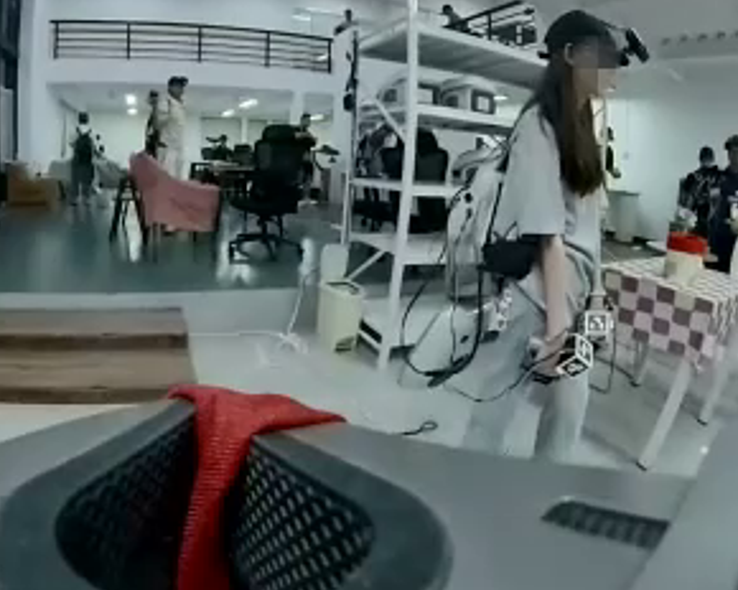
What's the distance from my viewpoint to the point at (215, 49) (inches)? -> 174.0 inches
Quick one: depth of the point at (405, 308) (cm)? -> 254.7 centimeters
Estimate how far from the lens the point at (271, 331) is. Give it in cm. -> 239.2 centimeters
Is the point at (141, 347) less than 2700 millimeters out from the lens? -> yep
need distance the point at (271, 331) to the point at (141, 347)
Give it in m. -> 0.857 meters
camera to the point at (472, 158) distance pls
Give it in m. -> 2.389 meters
